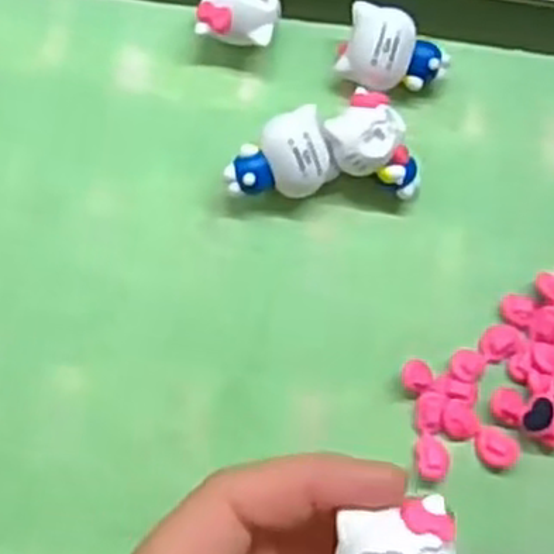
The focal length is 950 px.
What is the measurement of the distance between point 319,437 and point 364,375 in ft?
0.074

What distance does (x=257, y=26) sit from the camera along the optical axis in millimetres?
294

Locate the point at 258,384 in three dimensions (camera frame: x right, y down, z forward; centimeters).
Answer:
(-0.6, 3.1, 28.9)

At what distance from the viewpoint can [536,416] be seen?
282 mm

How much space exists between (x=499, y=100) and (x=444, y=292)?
0.067m

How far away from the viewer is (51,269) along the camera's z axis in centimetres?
29.1

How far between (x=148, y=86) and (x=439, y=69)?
0.094 m

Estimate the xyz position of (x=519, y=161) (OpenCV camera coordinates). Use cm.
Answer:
(7.8, -3.8, 30.9)

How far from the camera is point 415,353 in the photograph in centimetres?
29.2

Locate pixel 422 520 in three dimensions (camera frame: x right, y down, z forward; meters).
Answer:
(0.030, 0.050, 0.210)

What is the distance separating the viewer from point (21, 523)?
0.275m

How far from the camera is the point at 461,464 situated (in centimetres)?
28.7

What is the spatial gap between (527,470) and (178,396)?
0.341ft

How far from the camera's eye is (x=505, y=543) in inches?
11.23

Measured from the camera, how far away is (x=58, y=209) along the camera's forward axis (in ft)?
0.968

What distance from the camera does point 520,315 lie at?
29.3 cm

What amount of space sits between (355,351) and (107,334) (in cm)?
7.5

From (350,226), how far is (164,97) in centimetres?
7.3
